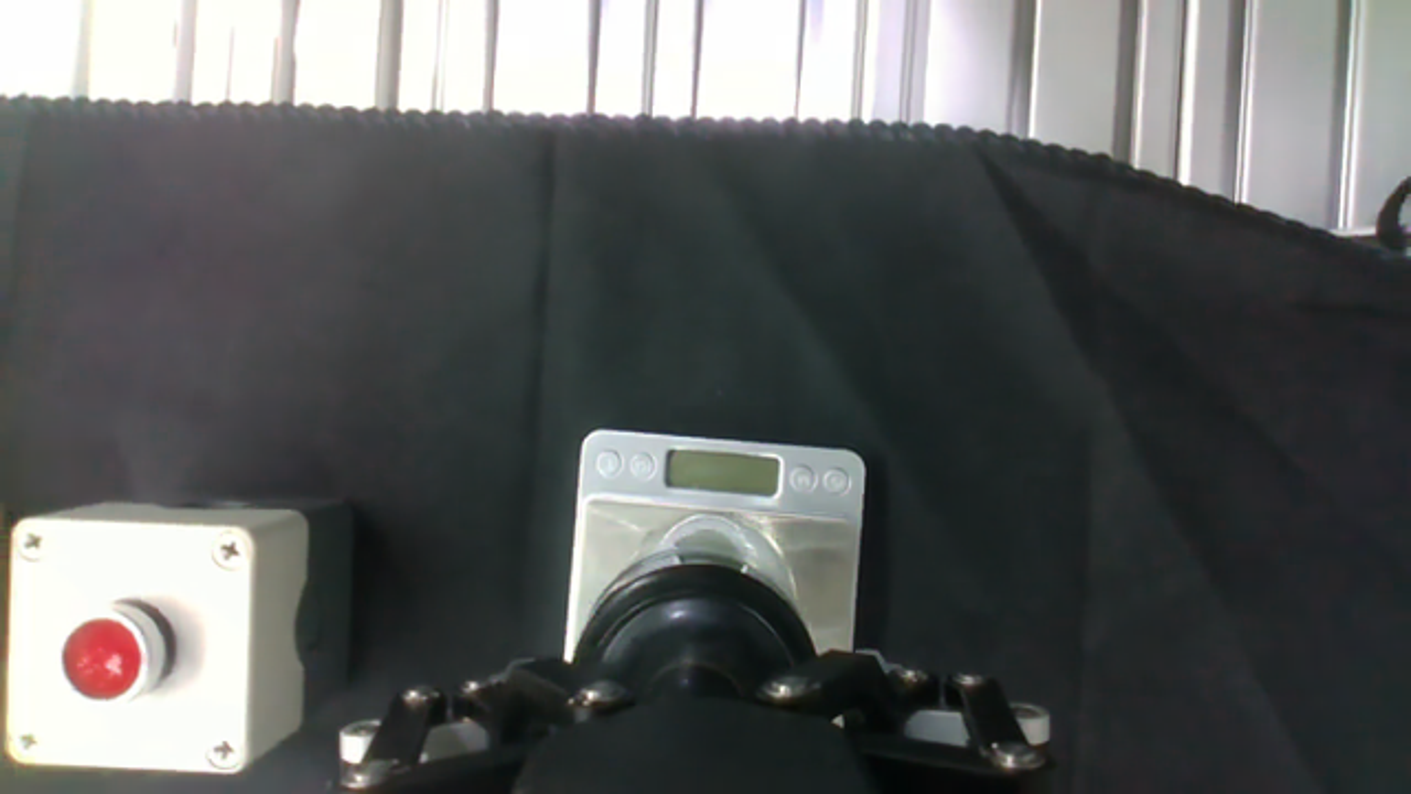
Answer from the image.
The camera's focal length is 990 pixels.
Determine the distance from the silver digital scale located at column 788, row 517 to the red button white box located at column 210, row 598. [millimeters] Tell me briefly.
About 194 millimetres, straight-line.
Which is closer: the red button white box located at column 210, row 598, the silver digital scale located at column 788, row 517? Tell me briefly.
It looks like the red button white box is nearer.
